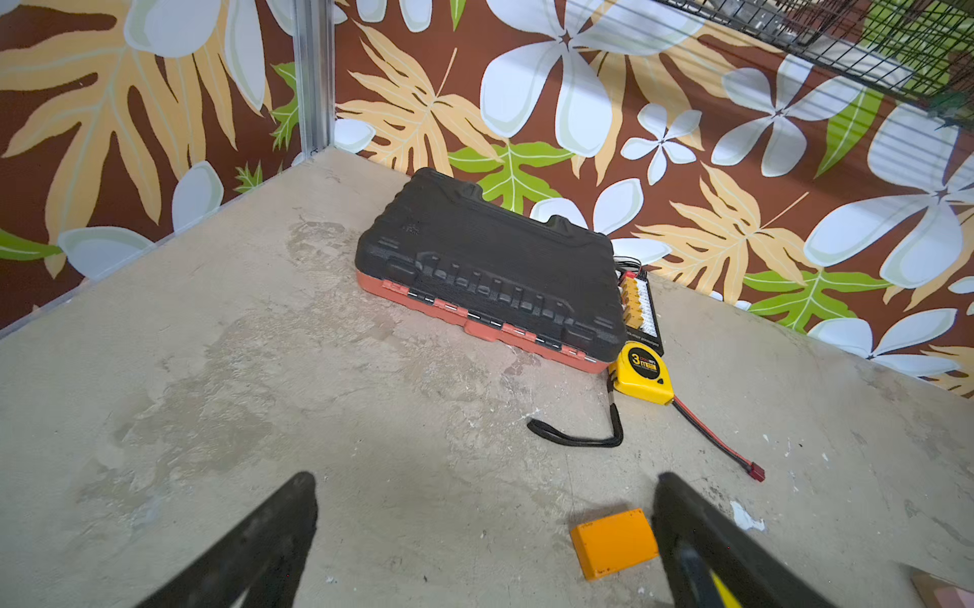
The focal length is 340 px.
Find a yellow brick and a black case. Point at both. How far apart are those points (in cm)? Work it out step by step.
Yellow brick: at (614, 541), depth ≈ 23.4 cm
Black case: at (529, 273), depth ≈ 34.2 cm
Difference across the image ≈ 18.5 cm
Depth difference = 34.2 − 23.4 = 10.8 cm
Total distance = √(difference across the image² + depth difference²) = √(18.5² + 10.8²) = 21.4 cm
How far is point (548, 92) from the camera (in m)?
0.461
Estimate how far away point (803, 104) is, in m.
0.411
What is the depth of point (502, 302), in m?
0.309
